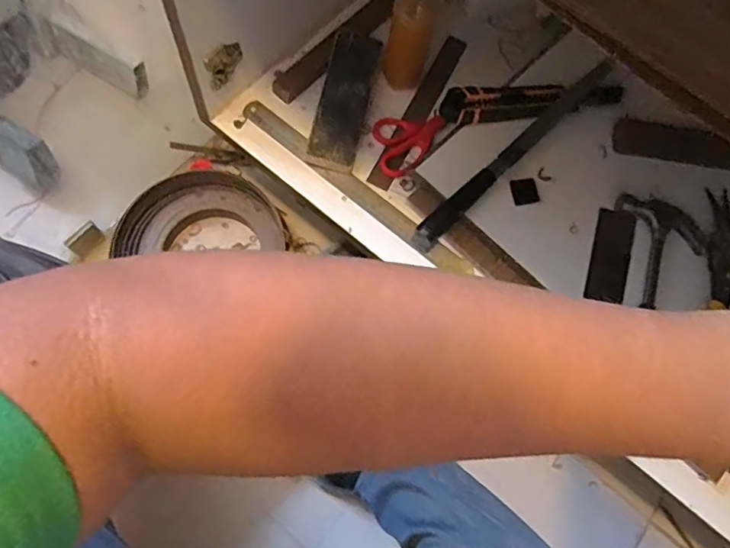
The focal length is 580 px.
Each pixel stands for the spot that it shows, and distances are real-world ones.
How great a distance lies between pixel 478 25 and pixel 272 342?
0.711m

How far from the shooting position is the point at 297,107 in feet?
2.420

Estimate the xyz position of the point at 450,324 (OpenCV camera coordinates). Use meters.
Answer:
(0.030, 0.018, 0.204)

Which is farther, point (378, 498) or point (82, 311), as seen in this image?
point (378, 498)

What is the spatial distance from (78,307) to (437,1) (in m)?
0.725

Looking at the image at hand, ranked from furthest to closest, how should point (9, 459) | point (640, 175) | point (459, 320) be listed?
point (640, 175), point (459, 320), point (9, 459)

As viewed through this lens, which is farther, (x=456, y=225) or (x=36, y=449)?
(x=456, y=225)

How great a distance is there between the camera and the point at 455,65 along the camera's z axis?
0.775 m

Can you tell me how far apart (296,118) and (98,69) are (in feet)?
1.236

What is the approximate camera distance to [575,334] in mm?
209

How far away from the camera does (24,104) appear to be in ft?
2.915

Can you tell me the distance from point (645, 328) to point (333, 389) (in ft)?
0.389

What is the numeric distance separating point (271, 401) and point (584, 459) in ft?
2.213

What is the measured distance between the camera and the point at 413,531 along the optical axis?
1.906ft

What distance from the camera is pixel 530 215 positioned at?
65.1cm

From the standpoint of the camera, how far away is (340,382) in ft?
0.637

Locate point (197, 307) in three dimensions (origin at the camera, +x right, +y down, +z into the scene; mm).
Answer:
(-55, 11, 188)

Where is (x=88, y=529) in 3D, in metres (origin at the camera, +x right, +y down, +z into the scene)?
(-0.090, 0.083, 0.188)

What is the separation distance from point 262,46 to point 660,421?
2.090 feet

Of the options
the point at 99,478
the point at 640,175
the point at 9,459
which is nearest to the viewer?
the point at 9,459

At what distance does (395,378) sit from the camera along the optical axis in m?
0.199

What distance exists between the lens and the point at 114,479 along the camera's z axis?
0.188 metres

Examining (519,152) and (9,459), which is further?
(519,152)
